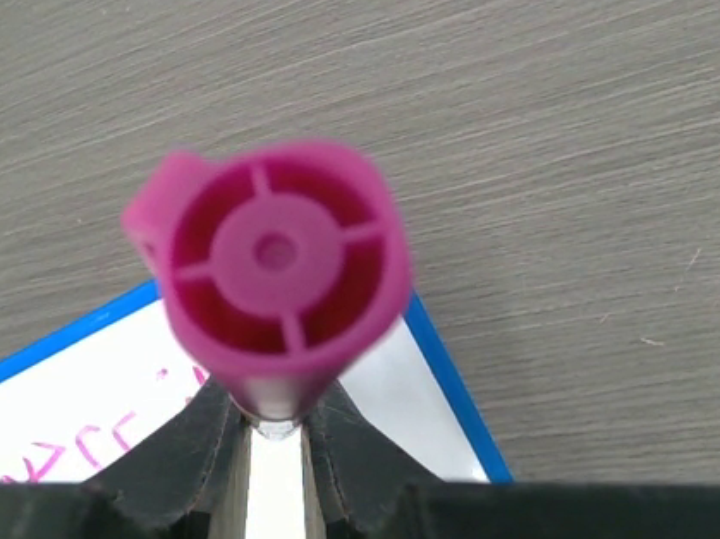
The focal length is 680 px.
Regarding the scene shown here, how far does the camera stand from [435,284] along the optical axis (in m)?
0.313

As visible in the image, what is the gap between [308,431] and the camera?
10.4 cm

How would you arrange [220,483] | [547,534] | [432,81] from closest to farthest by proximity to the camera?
[547,534], [220,483], [432,81]

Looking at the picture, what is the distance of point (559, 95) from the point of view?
323 millimetres

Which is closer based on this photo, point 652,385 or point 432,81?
point 652,385

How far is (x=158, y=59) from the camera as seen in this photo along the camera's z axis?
1.368ft

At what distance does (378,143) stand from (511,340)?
4.76 inches

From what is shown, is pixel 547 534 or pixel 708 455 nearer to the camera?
pixel 547 534

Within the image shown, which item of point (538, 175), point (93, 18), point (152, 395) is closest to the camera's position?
point (152, 395)

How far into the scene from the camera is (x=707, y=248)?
0.926 feet

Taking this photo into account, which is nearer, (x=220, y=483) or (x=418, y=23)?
(x=220, y=483)

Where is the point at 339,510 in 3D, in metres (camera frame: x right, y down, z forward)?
(-0.002, 0.025, 0.069)

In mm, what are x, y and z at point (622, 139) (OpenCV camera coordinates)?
(113, -56, 307)

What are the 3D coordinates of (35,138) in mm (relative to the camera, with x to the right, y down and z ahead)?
(-218, -89, 434)

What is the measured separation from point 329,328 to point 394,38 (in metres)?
0.329

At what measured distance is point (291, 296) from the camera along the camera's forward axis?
0.058 meters

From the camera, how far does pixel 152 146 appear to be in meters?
0.397

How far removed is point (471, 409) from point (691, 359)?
5.17 inches

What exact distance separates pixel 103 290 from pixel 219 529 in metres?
0.329

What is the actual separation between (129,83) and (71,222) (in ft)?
0.318

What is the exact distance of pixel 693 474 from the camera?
0.849 ft

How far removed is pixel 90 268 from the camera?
384 mm

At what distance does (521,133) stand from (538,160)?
0.017m
